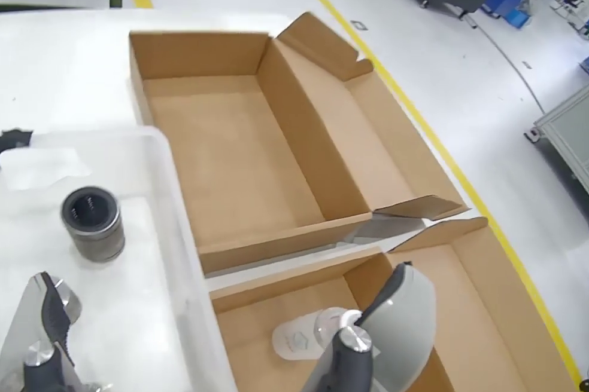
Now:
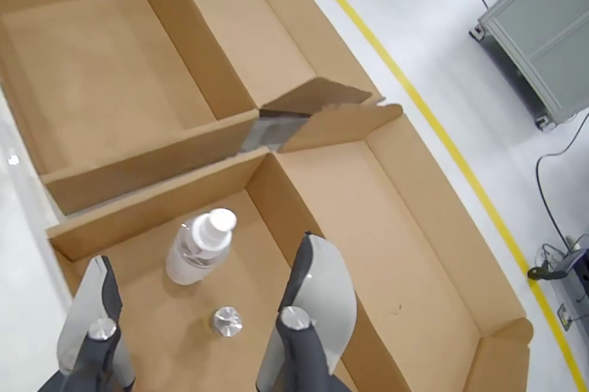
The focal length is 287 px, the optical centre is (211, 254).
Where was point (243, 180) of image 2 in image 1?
[345, 270]
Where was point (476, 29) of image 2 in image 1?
[531, 132]
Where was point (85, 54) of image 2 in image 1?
[217, 141]
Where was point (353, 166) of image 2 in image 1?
[443, 268]
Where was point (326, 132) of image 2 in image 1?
[428, 239]
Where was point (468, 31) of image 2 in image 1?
[524, 133]
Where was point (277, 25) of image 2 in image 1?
[372, 132]
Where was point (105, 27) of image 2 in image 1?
[234, 121]
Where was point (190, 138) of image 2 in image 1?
[313, 231]
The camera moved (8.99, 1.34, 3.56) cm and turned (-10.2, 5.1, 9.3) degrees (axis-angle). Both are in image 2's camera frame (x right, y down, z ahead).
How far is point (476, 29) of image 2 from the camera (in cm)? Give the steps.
In image 1: (531, 132)
Lens distortion: too large to triangulate
Estimated depth ≈ 164.2 cm
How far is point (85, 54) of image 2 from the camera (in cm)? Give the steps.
In image 1: (217, 141)
Lens distortion: too large to triangulate
Estimated depth ≈ 32.4 cm
